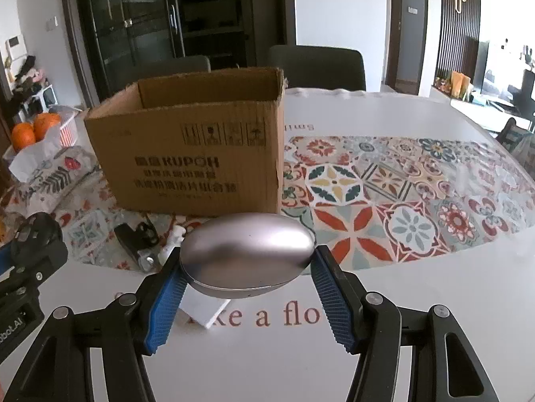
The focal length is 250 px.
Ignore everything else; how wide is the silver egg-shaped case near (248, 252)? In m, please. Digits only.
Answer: 0.034
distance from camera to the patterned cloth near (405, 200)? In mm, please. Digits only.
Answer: 304
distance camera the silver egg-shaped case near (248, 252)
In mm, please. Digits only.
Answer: 90
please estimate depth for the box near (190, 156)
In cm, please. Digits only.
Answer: 24.6
